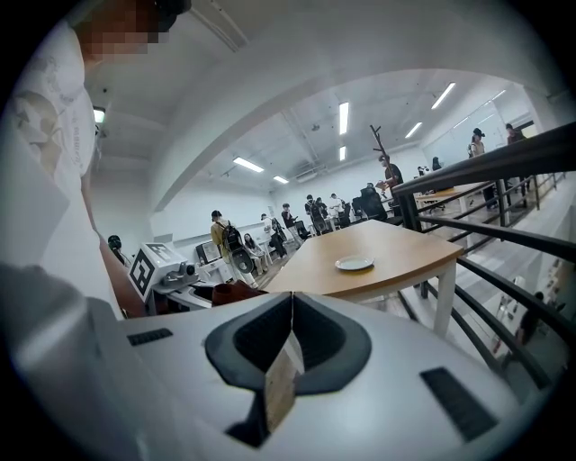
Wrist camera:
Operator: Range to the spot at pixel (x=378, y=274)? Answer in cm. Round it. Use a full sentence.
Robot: The distance between the lens and the spot at pixel (x=378, y=274) is 39 cm.
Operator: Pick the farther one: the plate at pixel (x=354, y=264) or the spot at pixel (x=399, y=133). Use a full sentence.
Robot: Comparing the spot at pixel (x=399, y=133) and the plate at pixel (x=354, y=264), the more distant object is the spot at pixel (x=399, y=133).
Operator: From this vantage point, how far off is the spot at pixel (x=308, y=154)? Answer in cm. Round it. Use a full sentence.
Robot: The distance from the camera to the spot at pixel (x=308, y=154) is 458 cm.
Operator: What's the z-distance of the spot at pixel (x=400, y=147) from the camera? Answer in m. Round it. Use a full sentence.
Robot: The camera is separated from the spot at pixel (x=400, y=147) by 4.06 m.
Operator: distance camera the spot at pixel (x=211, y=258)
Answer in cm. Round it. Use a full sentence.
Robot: The spot at pixel (x=211, y=258) lies at roughly 284 cm from the camera.
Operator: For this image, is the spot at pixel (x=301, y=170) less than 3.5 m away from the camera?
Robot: no
